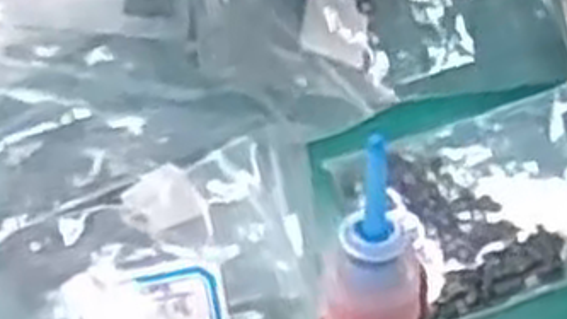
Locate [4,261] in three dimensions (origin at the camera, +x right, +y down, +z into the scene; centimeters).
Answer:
(-9.4, 3.4, 45.0)

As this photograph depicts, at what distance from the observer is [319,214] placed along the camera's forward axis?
0.517 meters

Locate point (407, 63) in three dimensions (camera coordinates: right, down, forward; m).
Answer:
(0.053, -0.041, 0.560)

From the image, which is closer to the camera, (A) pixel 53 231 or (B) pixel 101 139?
(A) pixel 53 231

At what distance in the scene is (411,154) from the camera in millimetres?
531

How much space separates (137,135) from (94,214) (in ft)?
0.182

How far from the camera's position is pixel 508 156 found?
53.1 cm

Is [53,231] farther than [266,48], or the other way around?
[266,48]

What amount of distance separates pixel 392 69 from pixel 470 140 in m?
0.048

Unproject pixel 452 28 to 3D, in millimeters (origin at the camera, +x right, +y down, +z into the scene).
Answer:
(73, -56, 563)

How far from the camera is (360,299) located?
36.1 centimetres

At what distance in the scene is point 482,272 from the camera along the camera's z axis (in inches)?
19.27

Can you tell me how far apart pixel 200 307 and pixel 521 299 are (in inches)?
4.92

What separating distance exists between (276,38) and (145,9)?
2.29 inches

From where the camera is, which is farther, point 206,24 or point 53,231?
point 206,24

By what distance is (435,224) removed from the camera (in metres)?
0.505

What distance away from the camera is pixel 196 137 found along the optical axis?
20.26 inches

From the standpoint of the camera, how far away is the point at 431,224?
1.656ft

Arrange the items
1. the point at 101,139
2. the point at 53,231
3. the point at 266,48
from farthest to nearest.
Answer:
the point at 266,48 > the point at 101,139 > the point at 53,231

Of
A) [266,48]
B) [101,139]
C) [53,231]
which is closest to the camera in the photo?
[53,231]

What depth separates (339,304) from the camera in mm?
362

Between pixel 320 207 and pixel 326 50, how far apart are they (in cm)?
8.0

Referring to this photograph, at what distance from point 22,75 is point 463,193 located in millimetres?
183
